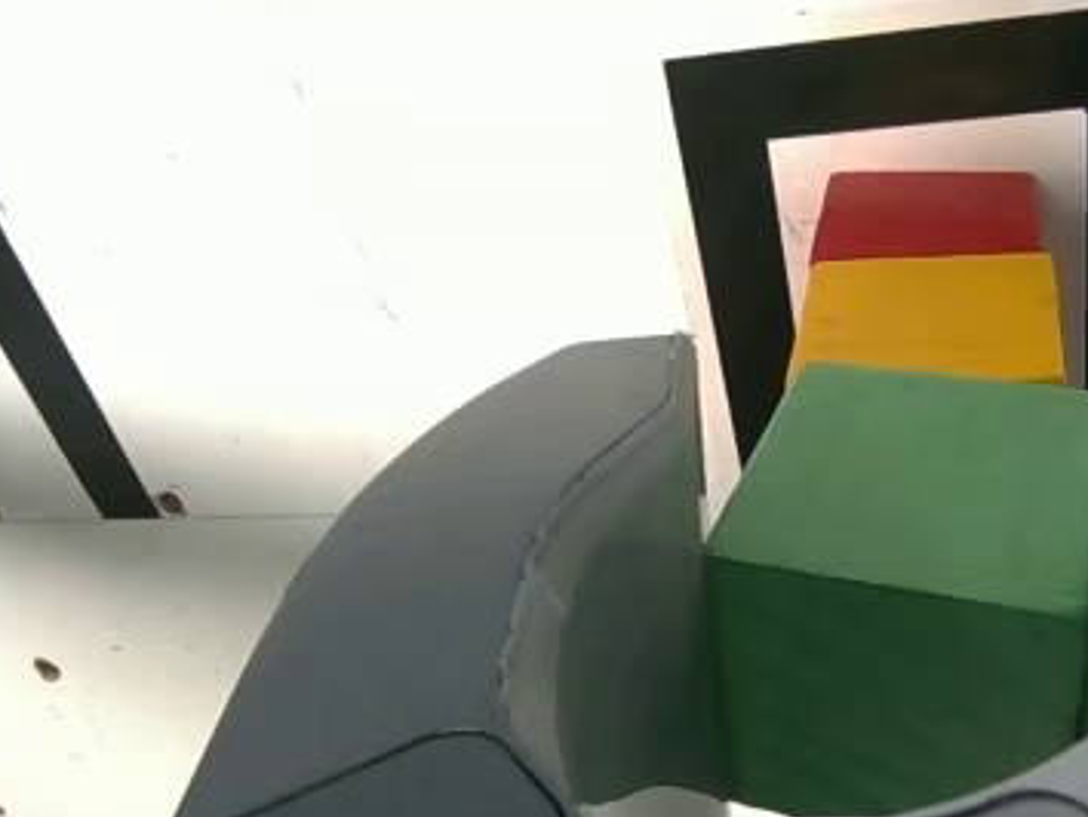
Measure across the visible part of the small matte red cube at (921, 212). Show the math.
Physical size ≈ 3.9 cm
Endpoints: (822, 218), (1037, 207)
Apparent size = sqrt((1037 - 822)^2 + (218 - 207)^2) = 215 px
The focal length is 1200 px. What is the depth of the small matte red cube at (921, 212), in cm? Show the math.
Distance from the camera = focal length * physical size / apparent size = 1200 * 3.9 / 215 = 21.8 cm
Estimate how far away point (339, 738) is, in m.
0.076
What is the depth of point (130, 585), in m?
0.357
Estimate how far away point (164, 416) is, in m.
0.314
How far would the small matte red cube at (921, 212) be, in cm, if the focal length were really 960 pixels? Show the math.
Distance from the camera = focal length * physical size / apparent size = 960 * 3.9 / 215 = 17.4 cm
